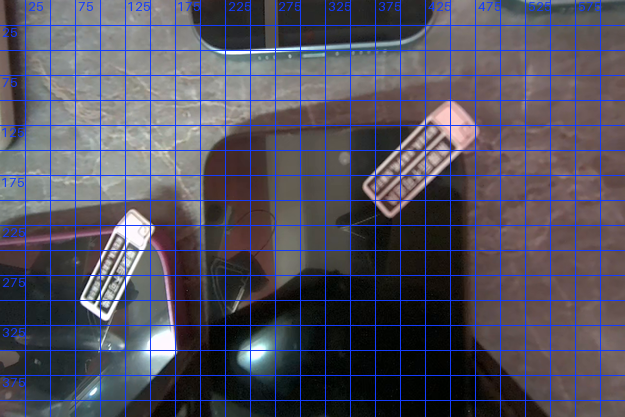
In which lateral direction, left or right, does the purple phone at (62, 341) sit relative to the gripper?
left

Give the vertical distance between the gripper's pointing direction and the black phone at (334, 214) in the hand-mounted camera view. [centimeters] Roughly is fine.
4 up

